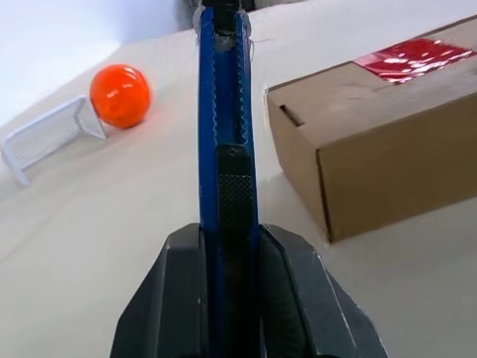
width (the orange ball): 2.6 in
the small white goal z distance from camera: 16.9 in
